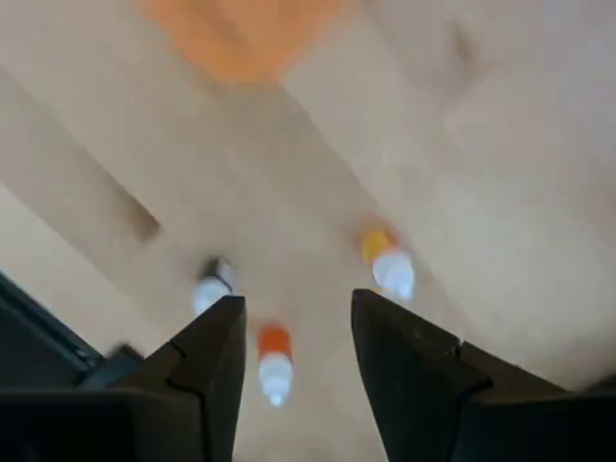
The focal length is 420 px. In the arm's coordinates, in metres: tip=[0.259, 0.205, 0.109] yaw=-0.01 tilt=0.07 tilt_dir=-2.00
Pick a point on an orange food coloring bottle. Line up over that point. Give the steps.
Orange food coloring bottle: pixel (275, 360)
Where the gripper would land: (287, 180)
Error right in the image ≈ -0.005 m
Error up in the image ≈ -0.094 m
Image right, in the arm's axes = (cos(yaw), sin(yaw)) = (cos(-0.01), sin(-0.01)) = (1.000, -0.010)
Image up, in the arm's axes = (-sin(yaw), cos(yaw)) = (0.010, 1.000)
Move = error right × image right + error up × image up = -0.005 × (1.000, -0.010) + (-0.094) × (0.010, 1.000) = (-0.006, -0.094) m
Goal = tip + move = (0.259, 0.205) + (-0.006, -0.094) = (0.253, 0.111) m
Distance to move = √((-0.006)² + (-0.094)²) = 0.094 m
Already lined up (within 0.02 m)? 0.094 ≥ 0.02, so no
